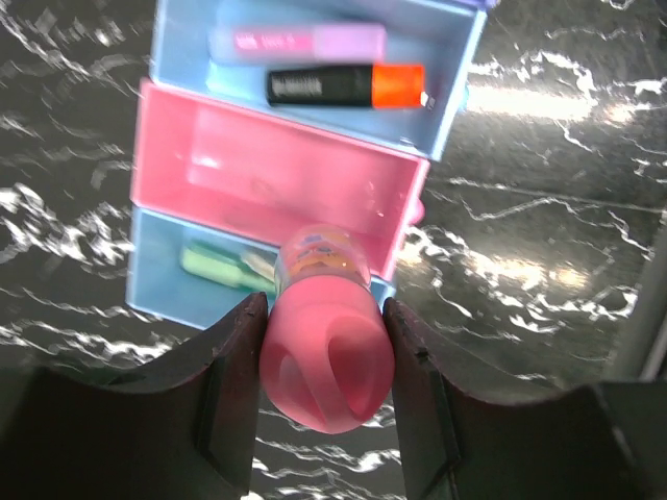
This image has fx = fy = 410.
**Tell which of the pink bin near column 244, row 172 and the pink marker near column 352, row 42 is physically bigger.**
The pink bin.

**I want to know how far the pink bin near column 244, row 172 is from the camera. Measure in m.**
0.309 meters.

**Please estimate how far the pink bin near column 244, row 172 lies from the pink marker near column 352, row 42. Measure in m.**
0.120 meters.

